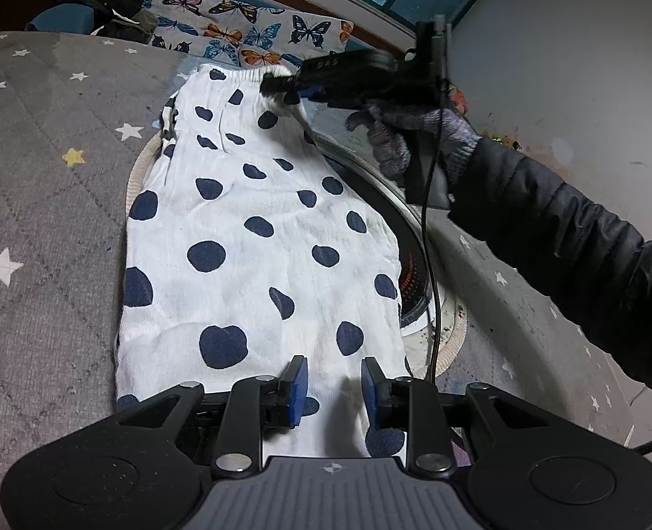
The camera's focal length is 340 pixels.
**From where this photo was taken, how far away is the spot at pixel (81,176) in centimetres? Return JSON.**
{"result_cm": 18.2}

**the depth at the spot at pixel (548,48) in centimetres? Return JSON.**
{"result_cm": 173.7}

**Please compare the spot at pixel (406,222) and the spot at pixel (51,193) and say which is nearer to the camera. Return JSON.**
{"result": "spot at pixel (51,193)"}

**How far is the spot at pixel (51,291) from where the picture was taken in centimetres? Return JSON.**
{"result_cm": 12.8}

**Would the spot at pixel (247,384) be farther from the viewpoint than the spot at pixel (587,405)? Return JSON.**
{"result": false}

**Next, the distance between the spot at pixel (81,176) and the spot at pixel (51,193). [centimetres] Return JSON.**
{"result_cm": 2.7}

